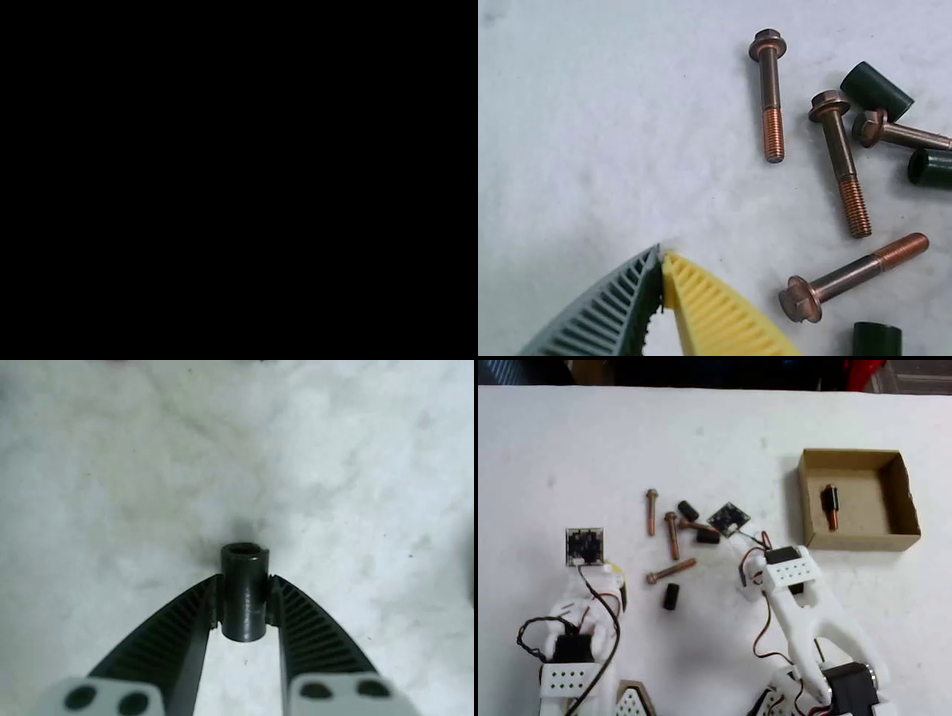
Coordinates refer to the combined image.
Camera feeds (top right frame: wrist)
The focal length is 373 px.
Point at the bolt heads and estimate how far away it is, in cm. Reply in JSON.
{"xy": [870, 129], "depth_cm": 17.6}
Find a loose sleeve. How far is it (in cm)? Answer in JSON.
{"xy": [931, 165], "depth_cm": 16.6}
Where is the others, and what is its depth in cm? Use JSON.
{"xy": [770, 94], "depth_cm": 18.3}
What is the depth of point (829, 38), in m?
0.205
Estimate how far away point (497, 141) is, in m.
0.177
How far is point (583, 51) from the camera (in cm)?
19.6
